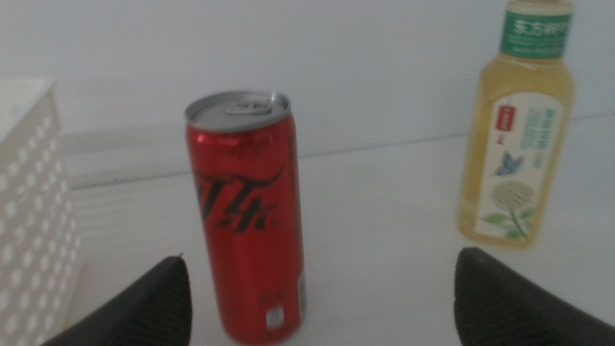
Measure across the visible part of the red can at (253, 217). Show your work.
Physical size ≈ 5.2 cm
Edges: (202, 221), (300, 214)
Apparent size = √((300 − 202)² + (221 − 214)²) = 98 px
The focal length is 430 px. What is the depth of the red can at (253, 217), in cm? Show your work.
Depth = focal length × physical size / apparent size = 430 × 5.2 / 98 = 22.8 cm
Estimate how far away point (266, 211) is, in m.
0.214
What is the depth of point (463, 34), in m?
0.468
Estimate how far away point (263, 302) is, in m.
0.248
